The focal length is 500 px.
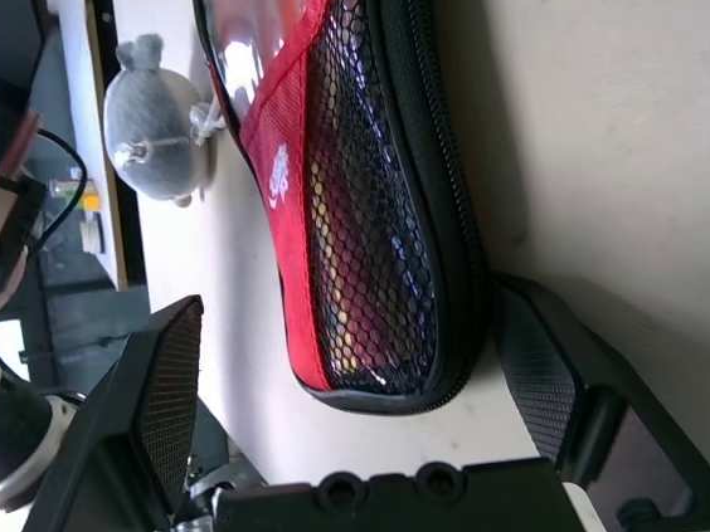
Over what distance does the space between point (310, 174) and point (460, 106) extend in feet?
0.166

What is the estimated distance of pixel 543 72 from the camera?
12.0 cm

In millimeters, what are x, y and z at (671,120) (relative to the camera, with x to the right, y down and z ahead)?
(62, -28, 97)

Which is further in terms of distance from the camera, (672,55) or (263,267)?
(263,267)

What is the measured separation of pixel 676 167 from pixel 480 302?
52mm

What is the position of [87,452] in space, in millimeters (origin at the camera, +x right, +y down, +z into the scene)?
(-42, 29, 76)

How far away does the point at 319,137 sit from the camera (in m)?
0.155

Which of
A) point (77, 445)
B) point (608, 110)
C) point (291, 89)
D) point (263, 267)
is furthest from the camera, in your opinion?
point (263, 267)

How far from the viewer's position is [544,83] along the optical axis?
0.393 feet

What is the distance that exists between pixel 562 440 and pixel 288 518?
0.055 meters

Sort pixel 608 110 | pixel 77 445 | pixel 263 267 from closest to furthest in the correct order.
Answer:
pixel 77 445 < pixel 608 110 < pixel 263 267

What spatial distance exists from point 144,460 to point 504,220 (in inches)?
4.11

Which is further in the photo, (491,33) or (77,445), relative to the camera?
(491,33)

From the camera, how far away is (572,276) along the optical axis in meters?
0.121

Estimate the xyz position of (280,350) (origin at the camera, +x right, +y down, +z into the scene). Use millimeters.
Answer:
(-43, 49, 285)

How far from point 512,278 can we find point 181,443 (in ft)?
0.289

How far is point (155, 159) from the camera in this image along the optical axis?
0.318 metres

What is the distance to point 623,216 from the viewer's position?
108 millimetres

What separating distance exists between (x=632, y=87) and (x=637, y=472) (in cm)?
7.5

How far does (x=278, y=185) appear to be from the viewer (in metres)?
0.181

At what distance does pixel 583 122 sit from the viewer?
0.370ft

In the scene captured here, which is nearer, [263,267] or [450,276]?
[450,276]

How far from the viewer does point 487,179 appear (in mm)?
140
